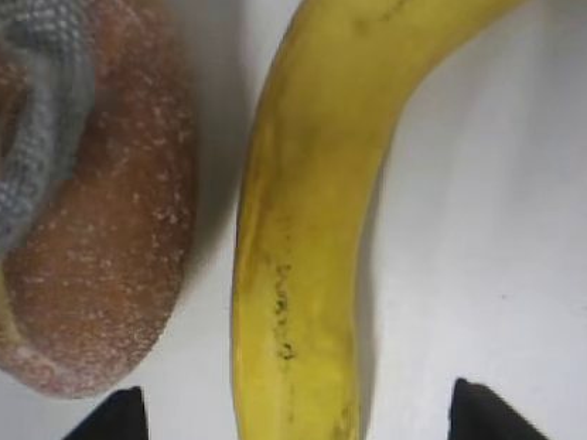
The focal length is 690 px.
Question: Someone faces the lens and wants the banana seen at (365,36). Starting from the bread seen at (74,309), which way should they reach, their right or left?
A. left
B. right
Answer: A

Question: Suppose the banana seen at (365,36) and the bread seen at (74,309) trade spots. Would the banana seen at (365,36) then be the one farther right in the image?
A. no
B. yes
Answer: A

